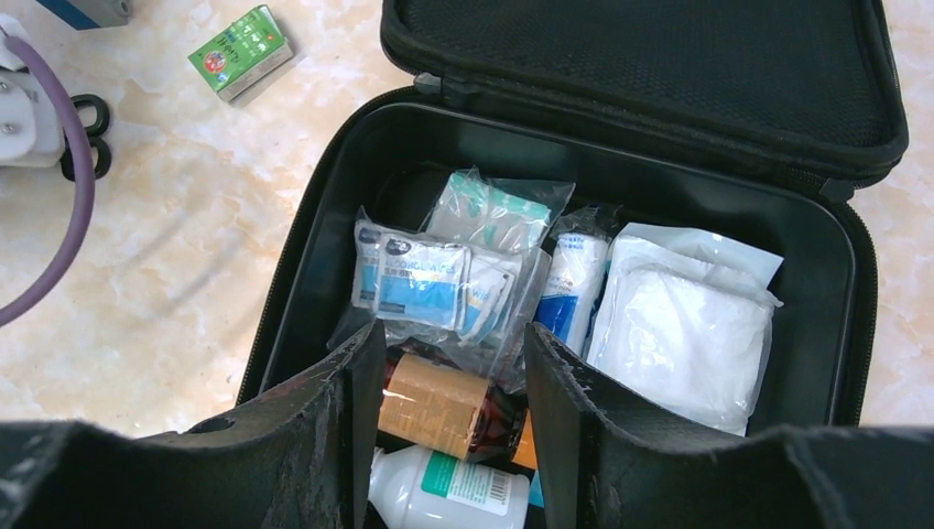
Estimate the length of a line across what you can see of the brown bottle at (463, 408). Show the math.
True span ~ 4.1 cm
Edge pixels: (448, 453), (475, 376)
Span in pixels = sqrt((475 - 448)**2 + (453 - 376)**2) = 82 px
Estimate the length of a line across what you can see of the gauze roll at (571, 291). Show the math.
True span ~ 2.7 cm
Edge pixels: (546, 285), (595, 298)
Span in pixels = sqrt((595 - 546)**2 + (298 - 285)**2) = 51 px
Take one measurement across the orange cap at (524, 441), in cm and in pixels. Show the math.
True span ~ 2.3 cm
Edge pixels: (524, 421), (524, 466)
Span in pixels = 466 - 421 = 45 px
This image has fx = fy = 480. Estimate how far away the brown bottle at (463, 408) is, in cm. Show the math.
Depth = focal length * true span / span in pixels = 480 * 4.1 / 82 = 24.0 cm
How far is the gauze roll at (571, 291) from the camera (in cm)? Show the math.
Depth = focal length * true span / span in pixels = 480 * 2.7 / 51 = 25.4 cm
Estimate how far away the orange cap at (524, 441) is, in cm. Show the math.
Depth = focal length * true span / span in pixels = 480 * 2.3 / 45 = 24.5 cm
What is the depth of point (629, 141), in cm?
22.1
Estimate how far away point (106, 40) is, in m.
0.340
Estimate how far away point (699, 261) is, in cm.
24.6
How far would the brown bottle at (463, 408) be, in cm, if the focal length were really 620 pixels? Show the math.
Depth = focal length * true span / span in pixels = 620 * 4.1 / 82 = 31.0 cm
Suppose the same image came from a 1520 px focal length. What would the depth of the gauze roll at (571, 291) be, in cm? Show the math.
Depth = focal length * true span / span in pixels = 1520 * 2.7 / 51 = 80.5 cm
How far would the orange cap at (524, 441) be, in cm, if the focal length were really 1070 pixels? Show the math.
Depth = focal length * true span / span in pixels = 1070 * 2.3 / 45 = 54.7 cm
